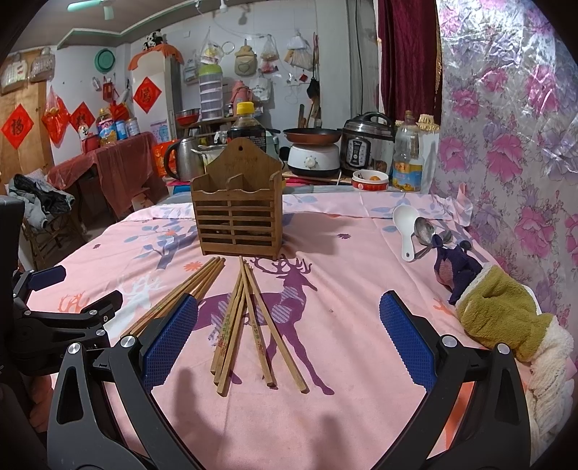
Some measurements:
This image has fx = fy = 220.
How far off is the spot at (201, 366) from whoever took this picture?
=> roughly 0.18 m
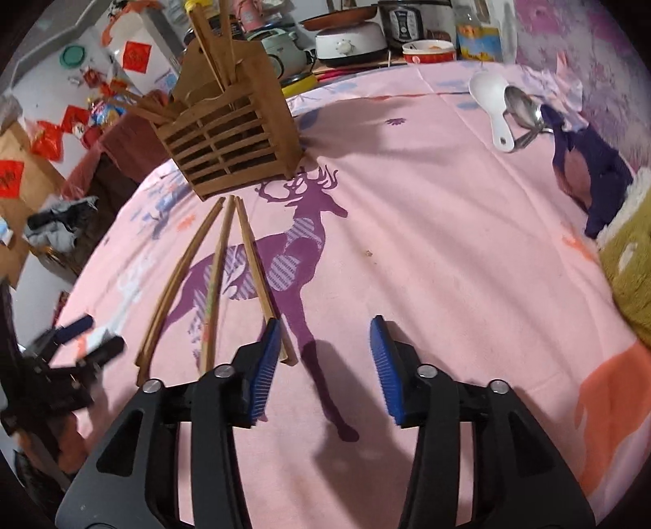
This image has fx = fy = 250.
How far off is the spot at (239, 188) from whoever took this picture?
=> roughly 0.28 m
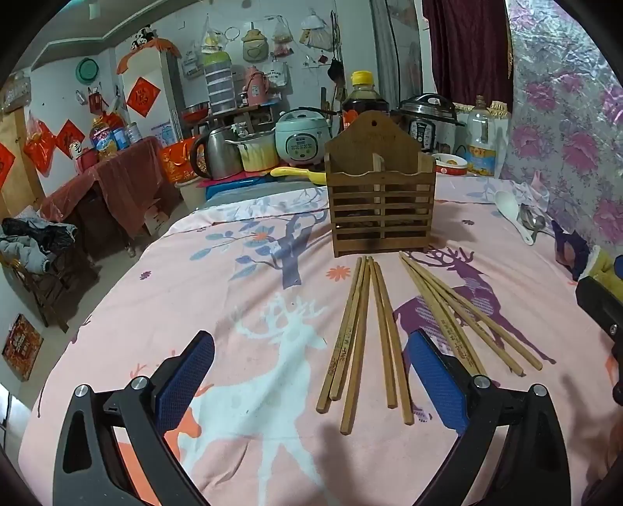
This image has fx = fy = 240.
How far off is the spot at (160, 151) from whoever took this picture?
=> roughly 1.55 m
